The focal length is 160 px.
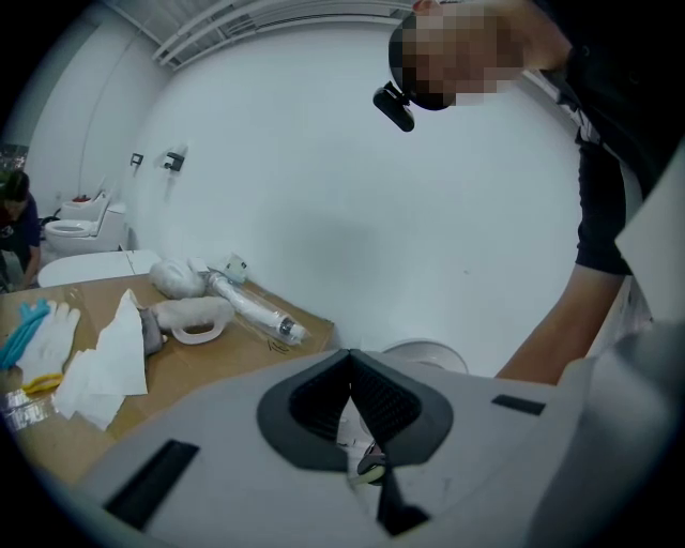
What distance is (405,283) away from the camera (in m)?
0.562

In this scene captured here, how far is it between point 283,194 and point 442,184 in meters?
0.616

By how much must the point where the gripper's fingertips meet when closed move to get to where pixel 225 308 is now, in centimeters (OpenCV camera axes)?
(-28.5, 3.2, 21.3)

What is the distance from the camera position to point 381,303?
57.9 cm

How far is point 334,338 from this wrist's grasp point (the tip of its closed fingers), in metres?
0.552

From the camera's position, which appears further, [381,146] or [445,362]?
[381,146]

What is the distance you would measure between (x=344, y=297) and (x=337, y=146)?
0.591 metres

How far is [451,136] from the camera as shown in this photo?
1.559 feet

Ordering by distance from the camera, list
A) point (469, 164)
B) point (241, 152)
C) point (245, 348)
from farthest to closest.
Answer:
point (241, 152) > point (469, 164) > point (245, 348)

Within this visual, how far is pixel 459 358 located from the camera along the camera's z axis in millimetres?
344

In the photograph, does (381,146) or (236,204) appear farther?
(236,204)

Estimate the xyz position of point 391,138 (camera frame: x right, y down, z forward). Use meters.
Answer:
(0.183, -0.522, 0.511)

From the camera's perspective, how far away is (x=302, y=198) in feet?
1.892

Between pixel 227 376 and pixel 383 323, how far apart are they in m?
0.510

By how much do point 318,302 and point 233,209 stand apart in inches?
22.17

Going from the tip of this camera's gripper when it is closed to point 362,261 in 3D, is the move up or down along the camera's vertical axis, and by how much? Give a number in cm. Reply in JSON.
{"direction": "up", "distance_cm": 9.1}

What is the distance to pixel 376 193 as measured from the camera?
0.543 meters

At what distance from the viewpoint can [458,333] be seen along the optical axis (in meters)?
0.554

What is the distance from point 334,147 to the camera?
1.777 feet

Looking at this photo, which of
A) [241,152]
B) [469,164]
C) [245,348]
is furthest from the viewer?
[241,152]

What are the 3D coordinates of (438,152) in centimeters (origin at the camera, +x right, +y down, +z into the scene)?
(36.8, -46.9, 49.4)

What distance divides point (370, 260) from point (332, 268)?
0.467 feet

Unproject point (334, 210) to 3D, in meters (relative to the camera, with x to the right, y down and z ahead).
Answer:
(-0.036, -0.227, 0.567)

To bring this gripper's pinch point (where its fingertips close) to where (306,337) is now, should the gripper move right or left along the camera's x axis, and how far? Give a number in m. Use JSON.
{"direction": "left", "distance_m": 0.123}

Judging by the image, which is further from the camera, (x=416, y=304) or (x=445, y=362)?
(x=416, y=304)

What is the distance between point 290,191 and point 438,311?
0.739 metres

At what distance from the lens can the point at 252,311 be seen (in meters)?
0.434
